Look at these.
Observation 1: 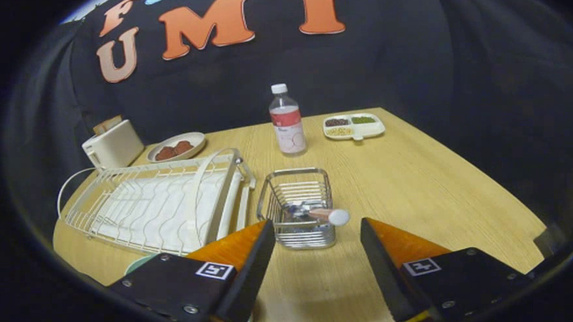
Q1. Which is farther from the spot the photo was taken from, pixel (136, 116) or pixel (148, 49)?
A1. I think pixel (136, 116).

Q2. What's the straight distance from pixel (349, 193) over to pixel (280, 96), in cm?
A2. Just about 21.3 centimeters.

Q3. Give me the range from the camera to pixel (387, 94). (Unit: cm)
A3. Around 62.9 centimeters.

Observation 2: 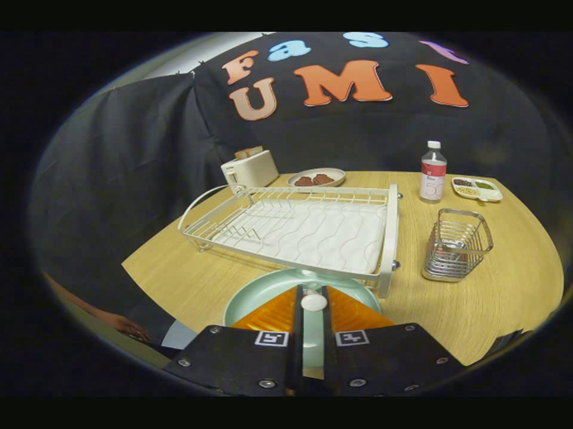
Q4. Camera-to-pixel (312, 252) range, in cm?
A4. It's roughly 31.4 centimeters from the lens.

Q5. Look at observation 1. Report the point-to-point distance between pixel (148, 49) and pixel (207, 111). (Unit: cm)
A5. Approximately 36.6 centimeters.

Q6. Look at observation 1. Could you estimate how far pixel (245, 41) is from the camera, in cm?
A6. It's about 54.1 centimeters away.

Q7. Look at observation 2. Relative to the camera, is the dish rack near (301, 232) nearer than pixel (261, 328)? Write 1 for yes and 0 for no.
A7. 0

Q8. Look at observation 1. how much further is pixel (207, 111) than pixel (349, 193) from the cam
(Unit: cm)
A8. I'd say 33.3 centimeters.

